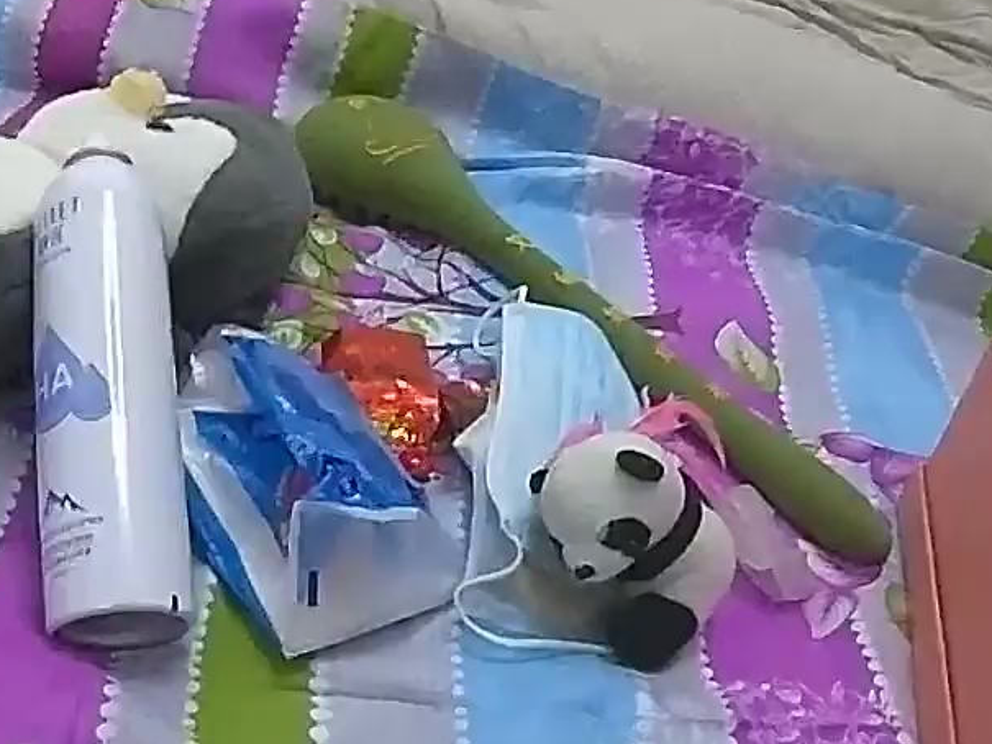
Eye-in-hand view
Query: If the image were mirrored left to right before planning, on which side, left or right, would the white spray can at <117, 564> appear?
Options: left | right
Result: right
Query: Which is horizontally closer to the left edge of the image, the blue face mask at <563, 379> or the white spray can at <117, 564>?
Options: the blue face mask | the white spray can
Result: the white spray can
